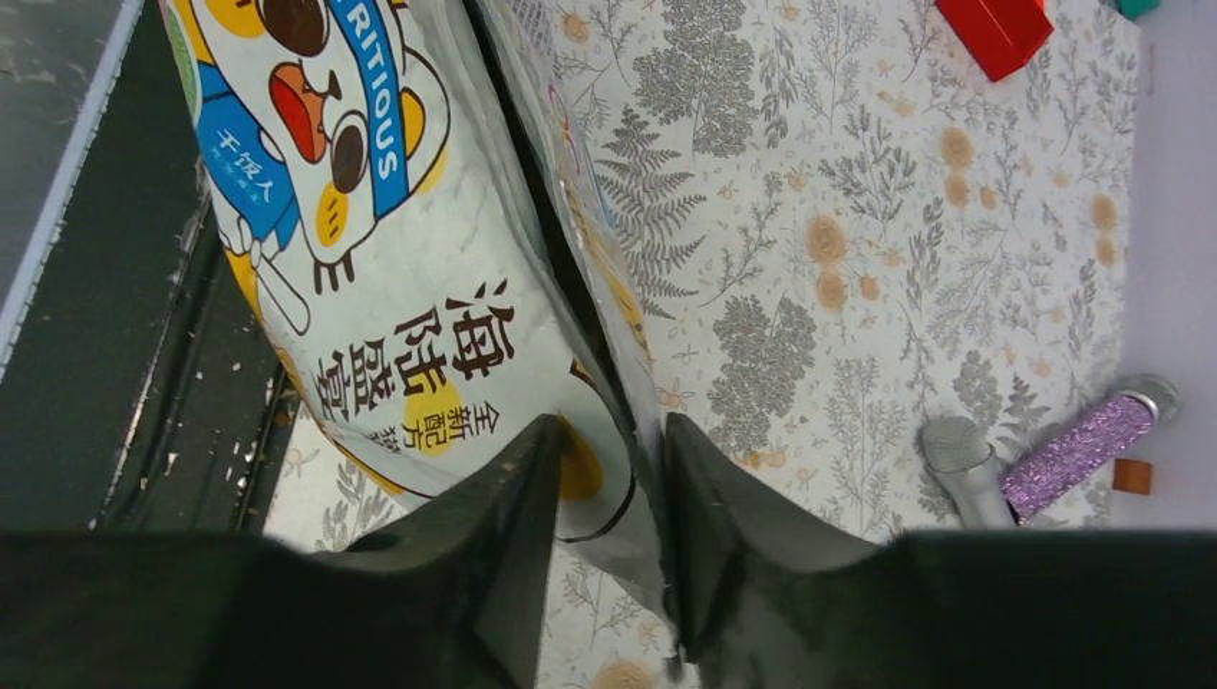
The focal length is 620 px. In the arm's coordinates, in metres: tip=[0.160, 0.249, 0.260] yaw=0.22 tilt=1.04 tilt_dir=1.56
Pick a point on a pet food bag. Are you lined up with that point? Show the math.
Pet food bag: at (382, 233)
Where the gripper would land, going straight down: (611, 427)
Error right in the picture: about -0.054 m
Error up in the picture: about 0.060 m
Picture right, in the arm's axes = (cos(yaw), sin(yaw)) = (cos(0.22), sin(0.22)) = (0.976, 0.218)
Picture up, in the arm's axes = (-sin(yaw), cos(yaw)) = (-0.218, 0.976)
Move = error right * picture right + error up * picture up = -0.054 * (0.976, 0.218) + 0.060 * (-0.218, 0.976) = (-0.066, 0.047) m
Target = tip + move = (0.160, 0.249) + (-0.066, 0.047) = (0.094, 0.296) m
Length of the move = sqrt((-0.066)^2 + 0.047^2) = 0.081 m
Lined up (within 0.02 m)? 0.081 >= 0.02, so no
